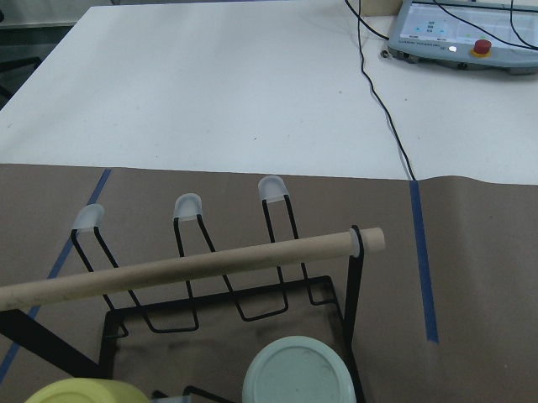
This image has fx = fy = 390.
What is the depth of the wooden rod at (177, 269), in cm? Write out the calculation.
Actual span ≈ 1.3 cm
Endpoints: (176, 258), (179, 281)
Apparent span = √((179 - 176)² + (281 - 258)²) = 23 px
Depth = focal length · actual span / apparent span = 390 · 1.3 / 23 = 22.0 cm
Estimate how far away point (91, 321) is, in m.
0.40
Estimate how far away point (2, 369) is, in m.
0.37
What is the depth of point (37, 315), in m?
0.41
